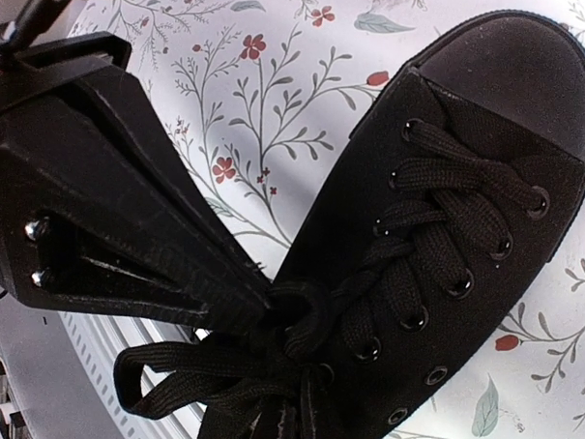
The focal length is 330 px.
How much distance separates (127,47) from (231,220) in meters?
0.10

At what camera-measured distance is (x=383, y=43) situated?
0.14 meters

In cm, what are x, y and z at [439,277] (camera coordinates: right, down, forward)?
(4.1, 1.6, 8.4)

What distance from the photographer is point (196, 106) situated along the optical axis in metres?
0.20

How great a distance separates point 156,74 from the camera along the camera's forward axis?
0.723ft

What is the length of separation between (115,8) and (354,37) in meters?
0.29

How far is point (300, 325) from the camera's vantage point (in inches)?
3.45

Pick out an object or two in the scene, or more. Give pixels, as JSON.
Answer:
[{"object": "laces", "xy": [309, 315]}]

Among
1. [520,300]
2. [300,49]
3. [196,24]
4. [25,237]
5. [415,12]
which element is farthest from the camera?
[196,24]

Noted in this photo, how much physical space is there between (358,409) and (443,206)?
2.60 inches

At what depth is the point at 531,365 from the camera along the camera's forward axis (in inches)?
4.13

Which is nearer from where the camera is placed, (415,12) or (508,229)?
(508,229)

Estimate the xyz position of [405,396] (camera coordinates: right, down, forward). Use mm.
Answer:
(35, 55, 88)

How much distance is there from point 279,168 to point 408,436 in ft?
0.48

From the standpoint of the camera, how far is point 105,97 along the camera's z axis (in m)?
0.07

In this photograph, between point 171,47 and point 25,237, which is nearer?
point 25,237

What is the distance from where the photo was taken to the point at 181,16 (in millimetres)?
216

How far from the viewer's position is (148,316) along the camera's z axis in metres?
0.09
